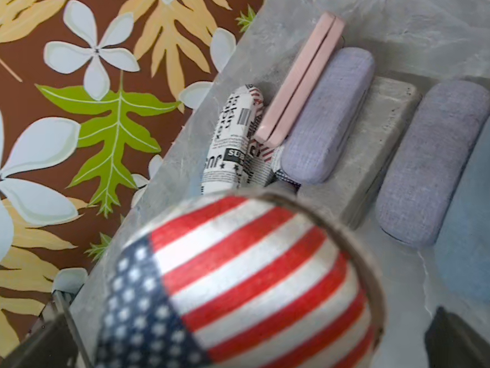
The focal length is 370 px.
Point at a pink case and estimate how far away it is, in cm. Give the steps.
Position in the image: (323, 42)
Opposite edges: (264, 144), (337, 17)
Span in pixels = sqrt((337 - 264)^2 + (144 - 17)^2) = 146 px
True span ≈ 16.1 cm
Distance = focal length * true span / span in pixels = 370 * 16.1 / 146 = 40.8 cm
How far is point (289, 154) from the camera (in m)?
0.410
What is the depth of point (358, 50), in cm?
42.2
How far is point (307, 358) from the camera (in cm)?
7.1
